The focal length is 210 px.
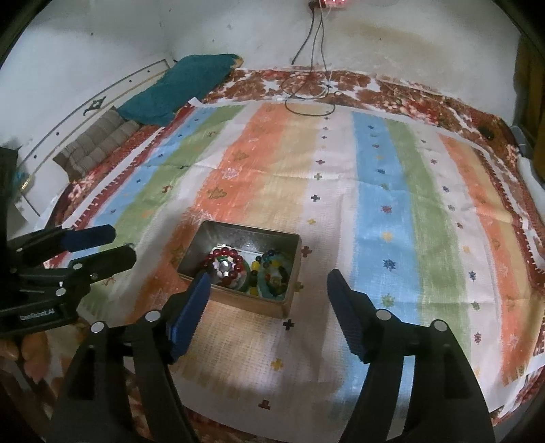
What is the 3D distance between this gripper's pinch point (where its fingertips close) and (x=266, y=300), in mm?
93

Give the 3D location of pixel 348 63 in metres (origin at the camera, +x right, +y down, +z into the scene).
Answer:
(0.368, -0.765, 0.740)

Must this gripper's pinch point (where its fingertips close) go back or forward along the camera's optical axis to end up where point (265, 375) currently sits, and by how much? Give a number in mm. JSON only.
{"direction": "forward", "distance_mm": 70}

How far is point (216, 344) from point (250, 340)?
44 millimetres

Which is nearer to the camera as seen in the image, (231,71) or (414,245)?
(414,245)

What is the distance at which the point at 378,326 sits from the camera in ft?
0.221

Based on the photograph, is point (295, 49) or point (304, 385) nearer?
point (304, 385)

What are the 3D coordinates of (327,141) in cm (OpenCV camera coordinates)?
(14.4, -21.1, 49.8)

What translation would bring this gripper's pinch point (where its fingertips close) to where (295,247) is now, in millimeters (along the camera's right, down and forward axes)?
(29, -5, 143)

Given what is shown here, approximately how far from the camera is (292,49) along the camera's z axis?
2.523ft

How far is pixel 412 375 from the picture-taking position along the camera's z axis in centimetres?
17.1

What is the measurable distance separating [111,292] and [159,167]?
358mm

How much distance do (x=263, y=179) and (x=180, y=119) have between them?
0.527 m

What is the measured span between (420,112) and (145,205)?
3.286ft

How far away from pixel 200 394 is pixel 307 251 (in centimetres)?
25.7

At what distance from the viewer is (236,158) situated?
47.7cm

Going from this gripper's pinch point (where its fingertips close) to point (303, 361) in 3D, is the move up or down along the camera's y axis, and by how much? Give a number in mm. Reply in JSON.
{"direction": "down", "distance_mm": 128}

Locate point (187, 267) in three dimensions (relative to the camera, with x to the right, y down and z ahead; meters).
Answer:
(-0.112, 0.059, 0.259)

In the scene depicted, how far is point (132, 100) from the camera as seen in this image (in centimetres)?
68.9

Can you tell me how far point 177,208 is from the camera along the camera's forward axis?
0.389 m

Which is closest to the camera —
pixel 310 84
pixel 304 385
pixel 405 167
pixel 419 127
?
pixel 304 385

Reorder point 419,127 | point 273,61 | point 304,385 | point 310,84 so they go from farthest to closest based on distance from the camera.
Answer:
point 273,61
point 310,84
point 419,127
point 304,385

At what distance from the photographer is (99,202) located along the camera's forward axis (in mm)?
433

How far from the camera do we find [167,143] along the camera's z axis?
58.2 cm

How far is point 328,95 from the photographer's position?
2.296 ft

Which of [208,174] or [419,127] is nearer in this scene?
[208,174]

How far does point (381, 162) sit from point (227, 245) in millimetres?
389
